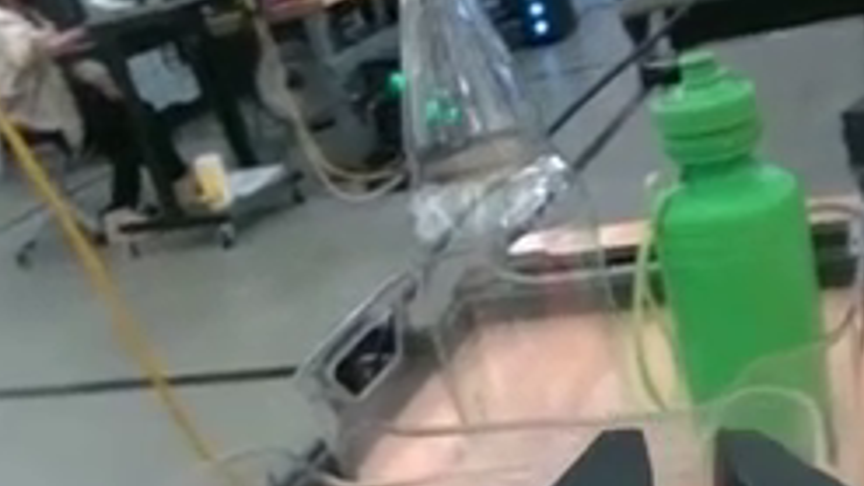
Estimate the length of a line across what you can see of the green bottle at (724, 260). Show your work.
Real size ~ 6.9 cm
Endpoints: (657, 270), (810, 248)
Size in the image = sqrt((810 - 657)**2 + (270 - 248)**2) = 155 px
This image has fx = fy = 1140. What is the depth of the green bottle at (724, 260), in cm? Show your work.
Depth = focal length * real size / size in the image = 1140 * 6.9 / 155 = 50.7 cm
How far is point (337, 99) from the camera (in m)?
4.718
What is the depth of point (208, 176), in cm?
446.5
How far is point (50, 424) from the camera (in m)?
3.157
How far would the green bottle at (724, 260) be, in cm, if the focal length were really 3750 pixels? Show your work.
Depth = focal length * real size / size in the image = 3750 * 6.9 / 155 = 166.9 cm
